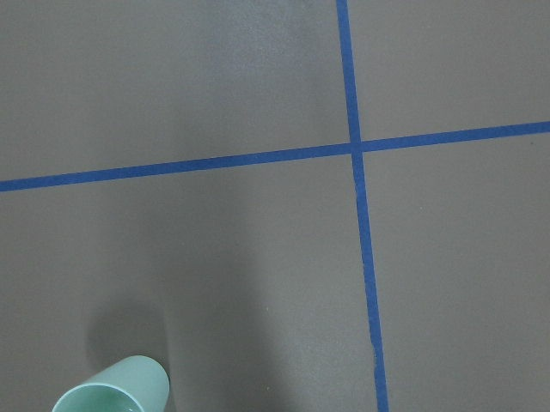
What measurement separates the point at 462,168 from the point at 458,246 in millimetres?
72

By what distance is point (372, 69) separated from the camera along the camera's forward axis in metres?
0.368

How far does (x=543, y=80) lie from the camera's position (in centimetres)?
36.3

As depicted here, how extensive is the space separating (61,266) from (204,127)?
0.189 meters

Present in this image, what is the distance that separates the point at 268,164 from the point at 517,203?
233 millimetres

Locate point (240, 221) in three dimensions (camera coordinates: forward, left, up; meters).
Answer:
(0.371, 0.033, -0.015)

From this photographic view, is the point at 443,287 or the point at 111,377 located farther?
the point at 443,287

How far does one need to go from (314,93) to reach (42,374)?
0.370m

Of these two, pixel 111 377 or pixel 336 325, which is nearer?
pixel 111 377

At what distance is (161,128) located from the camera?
373 millimetres

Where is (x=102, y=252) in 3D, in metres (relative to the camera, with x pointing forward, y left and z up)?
(0.374, 0.163, -0.046)

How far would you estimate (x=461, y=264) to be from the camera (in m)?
0.366

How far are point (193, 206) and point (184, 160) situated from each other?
45 millimetres

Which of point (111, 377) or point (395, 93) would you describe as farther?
point (395, 93)

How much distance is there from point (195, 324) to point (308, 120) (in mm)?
218

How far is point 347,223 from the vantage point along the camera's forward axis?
369 millimetres

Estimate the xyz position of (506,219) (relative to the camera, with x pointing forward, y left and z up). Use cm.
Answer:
(36.5, -21.3, -1.4)

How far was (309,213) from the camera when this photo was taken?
1.213 ft

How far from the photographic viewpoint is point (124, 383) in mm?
296

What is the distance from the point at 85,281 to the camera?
37.4cm

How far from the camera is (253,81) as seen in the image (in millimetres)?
371
